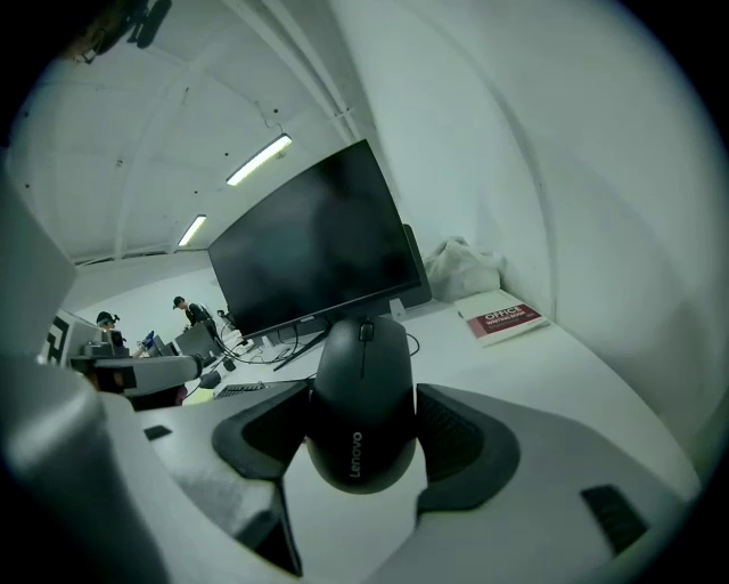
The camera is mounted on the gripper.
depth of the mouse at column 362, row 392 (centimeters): 9
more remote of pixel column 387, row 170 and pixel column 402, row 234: pixel column 387, row 170
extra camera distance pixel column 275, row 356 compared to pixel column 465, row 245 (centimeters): 9
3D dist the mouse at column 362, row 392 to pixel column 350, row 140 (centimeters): 326
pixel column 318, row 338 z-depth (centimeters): 52
